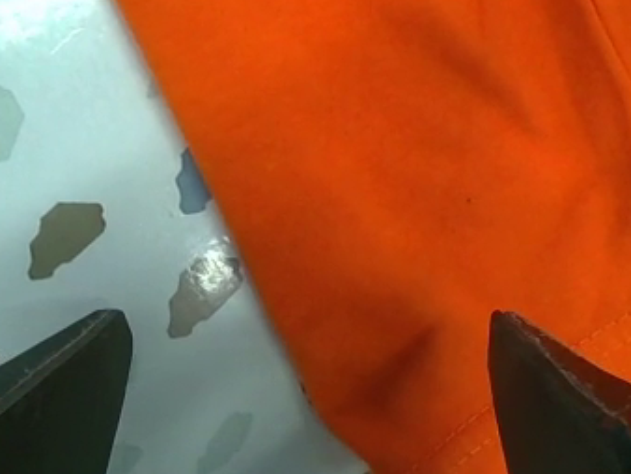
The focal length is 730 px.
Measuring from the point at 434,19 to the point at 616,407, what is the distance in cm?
10.2

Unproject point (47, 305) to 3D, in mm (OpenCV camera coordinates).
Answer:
(-54, 14, 149)

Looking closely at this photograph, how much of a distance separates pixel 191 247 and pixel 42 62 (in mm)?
47

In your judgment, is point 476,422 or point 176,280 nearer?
point 176,280

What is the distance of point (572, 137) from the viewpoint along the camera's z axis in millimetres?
177

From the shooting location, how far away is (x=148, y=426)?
6.24 inches

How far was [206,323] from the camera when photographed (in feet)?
0.524

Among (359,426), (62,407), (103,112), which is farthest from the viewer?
(359,426)

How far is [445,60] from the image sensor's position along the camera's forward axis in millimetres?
166

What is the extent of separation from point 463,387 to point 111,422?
0.272 ft

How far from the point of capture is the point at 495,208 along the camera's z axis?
0.174 meters

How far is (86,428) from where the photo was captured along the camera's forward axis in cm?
12.5

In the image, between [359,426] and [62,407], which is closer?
[62,407]

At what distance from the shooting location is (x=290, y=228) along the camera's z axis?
160mm

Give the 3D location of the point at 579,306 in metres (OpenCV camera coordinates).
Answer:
(0.067, 0.018, 0.182)

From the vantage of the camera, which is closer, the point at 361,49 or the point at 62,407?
the point at 62,407

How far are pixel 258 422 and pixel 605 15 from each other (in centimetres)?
12.4

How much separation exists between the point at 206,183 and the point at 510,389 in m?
0.074

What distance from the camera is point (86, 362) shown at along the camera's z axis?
0.408 feet

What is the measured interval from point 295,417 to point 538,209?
0.077 metres

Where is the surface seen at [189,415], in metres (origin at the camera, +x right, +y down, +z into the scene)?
(-0.027, 0.039, 0.161)

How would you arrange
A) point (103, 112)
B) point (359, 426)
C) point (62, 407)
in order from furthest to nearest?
point (359, 426)
point (103, 112)
point (62, 407)

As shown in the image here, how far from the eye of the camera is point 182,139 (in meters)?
0.153
